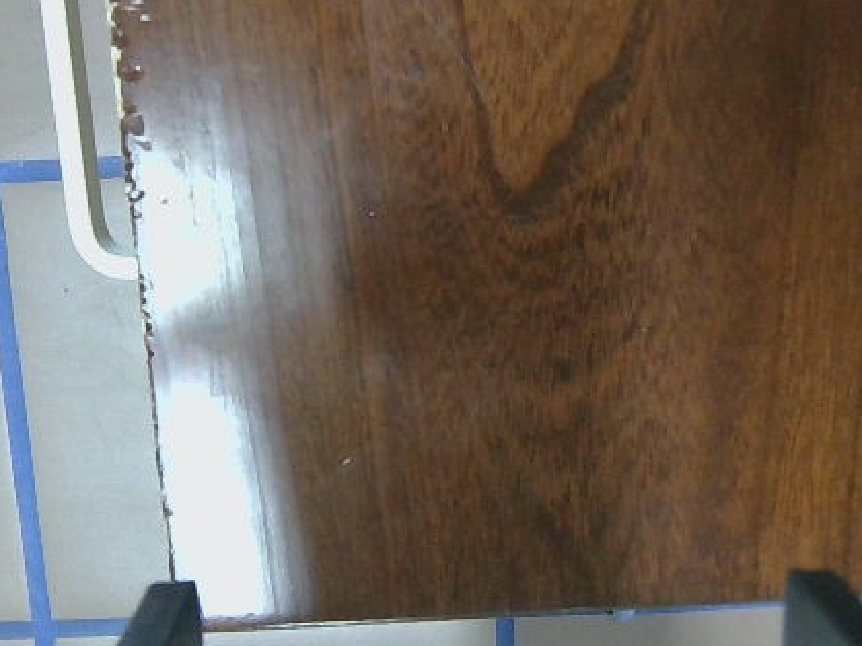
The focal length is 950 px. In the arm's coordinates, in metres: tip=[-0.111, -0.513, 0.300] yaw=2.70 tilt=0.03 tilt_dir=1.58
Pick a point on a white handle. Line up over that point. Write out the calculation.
White handle: at (79, 204)
Going straight down, the gripper lands at: (454, 418)
Error right in the image ≈ -0.115 m
Error up in the image ≈ 0.055 m
Image right, in the arm's axes = (cos(yaw), sin(yaw)) = (cos(2.70), sin(2.70)) = (-0.904, 0.427)
Image up, in the arm's axes = (-sin(yaw), cos(yaw)) = (-0.427, -0.904)
Move = error right × image right + error up × image up = -0.115 × (-0.904, 0.427) + 0.055 × (-0.427, -0.904) = (0.080, -0.099) m
Target = tip + move = (-0.111, -0.513) + (0.080, -0.099) = (-0.031, -0.612) m
Distance to move = √(0.080² + (-0.099)²) = 0.127 m
Lined up before the move (within 0.02 m)? 0.127 ≥ 0.02, so no
